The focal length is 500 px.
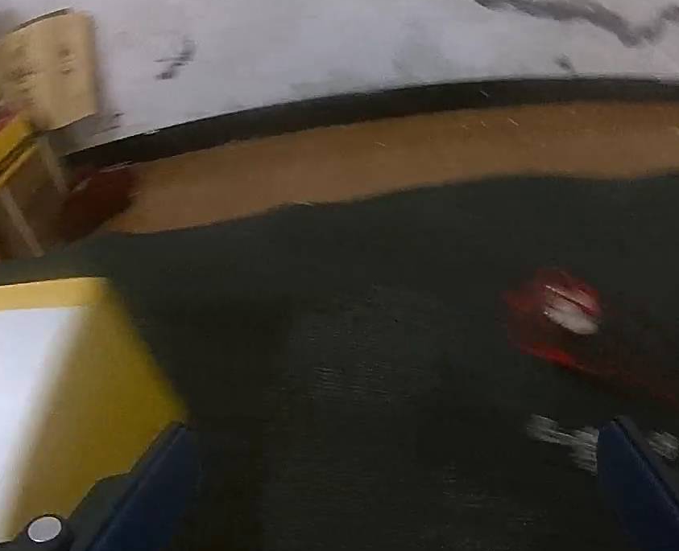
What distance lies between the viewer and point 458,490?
22.0cm

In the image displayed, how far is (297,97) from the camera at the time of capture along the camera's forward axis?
1.483m

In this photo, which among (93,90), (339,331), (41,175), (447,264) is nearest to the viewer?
(339,331)

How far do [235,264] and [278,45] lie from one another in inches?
47.58

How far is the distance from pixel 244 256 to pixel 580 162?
115.6 cm

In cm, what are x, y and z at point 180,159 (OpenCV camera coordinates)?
(-53.2, -38.2, 154.8)

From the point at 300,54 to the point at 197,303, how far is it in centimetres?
124.5

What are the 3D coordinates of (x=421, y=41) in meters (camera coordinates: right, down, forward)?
(0.236, -0.716, 1.366)

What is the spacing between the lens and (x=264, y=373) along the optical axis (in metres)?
0.293

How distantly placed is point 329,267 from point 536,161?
1087 millimetres

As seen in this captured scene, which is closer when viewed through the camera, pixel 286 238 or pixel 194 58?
pixel 286 238

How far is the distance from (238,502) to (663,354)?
261mm

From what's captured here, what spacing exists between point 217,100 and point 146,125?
0.870 ft

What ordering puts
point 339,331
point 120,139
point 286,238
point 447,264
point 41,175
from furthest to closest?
point 120,139 > point 41,175 > point 286,238 > point 447,264 > point 339,331

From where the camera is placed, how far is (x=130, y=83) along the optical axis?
1.400 meters

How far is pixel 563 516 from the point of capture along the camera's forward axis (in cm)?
19.8

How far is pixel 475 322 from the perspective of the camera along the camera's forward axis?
297 millimetres

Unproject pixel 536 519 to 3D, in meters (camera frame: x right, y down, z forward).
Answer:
(0.091, 0.117, 0.200)

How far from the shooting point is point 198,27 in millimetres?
1306

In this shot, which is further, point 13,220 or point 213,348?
point 13,220

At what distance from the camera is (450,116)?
4.881 ft

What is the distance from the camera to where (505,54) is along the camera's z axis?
1382 mm

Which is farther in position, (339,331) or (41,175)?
(41,175)
